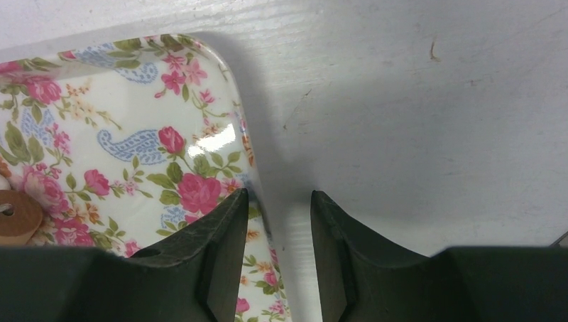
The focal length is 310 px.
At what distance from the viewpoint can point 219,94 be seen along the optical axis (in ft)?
0.433

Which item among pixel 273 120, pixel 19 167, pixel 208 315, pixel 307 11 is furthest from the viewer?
pixel 19 167

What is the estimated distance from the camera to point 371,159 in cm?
13.8

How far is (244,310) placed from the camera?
193 millimetres

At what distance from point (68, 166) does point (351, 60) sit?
0.149 meters

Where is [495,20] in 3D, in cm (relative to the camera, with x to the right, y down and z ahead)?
(7.5, -5.0, 10.7)

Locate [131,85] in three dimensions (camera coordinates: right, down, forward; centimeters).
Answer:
(-6.7, -3.3, 13.5)

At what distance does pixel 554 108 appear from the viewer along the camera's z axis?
0.117 metres

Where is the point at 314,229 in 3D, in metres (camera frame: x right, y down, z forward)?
(0.013, 0.028, 0.127)

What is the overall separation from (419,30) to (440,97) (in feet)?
0.090

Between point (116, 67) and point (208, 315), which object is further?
point (116, 67)

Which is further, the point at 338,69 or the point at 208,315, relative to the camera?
the point at 338,69

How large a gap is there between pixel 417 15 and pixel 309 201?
0.300ft

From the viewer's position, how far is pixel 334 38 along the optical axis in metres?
0.119

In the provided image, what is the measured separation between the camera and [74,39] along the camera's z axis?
0.444 feet

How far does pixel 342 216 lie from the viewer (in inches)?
4.16

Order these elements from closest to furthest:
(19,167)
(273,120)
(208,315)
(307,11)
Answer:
(208,315), (307,11), (273,120), (19,167)

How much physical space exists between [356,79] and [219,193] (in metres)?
0.085

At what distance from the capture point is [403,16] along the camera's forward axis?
4.40 inches

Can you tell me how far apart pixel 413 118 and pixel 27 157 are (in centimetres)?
19.1

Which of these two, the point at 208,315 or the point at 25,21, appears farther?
the point at 25,21

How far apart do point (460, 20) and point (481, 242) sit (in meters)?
0.103

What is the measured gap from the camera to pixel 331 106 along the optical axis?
5.13 inches
